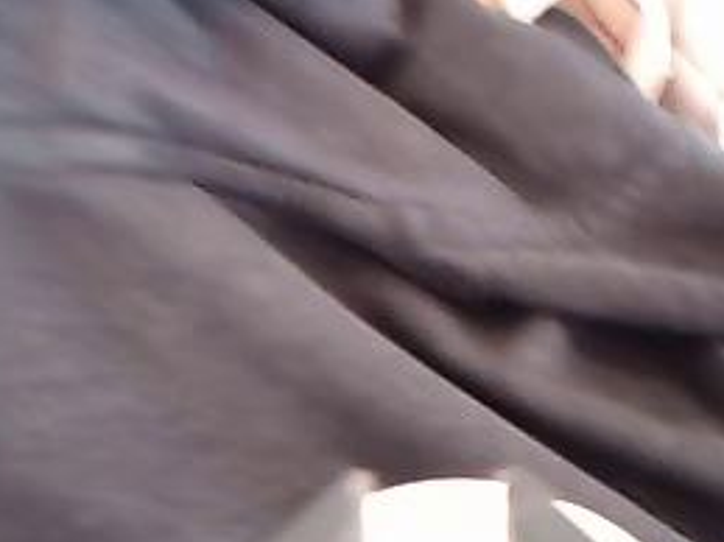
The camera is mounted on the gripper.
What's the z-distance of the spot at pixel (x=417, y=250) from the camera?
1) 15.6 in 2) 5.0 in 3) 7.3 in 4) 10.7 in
1) 15.6 in
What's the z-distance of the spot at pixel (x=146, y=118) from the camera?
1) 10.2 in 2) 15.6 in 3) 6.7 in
2) 15.6 in
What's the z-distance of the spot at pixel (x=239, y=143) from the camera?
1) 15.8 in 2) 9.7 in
1) 15.8 in
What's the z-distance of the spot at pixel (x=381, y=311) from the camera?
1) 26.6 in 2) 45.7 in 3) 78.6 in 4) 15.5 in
4) 15.5 in
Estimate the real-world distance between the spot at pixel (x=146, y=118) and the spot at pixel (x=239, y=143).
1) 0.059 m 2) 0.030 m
2) 0.030 m
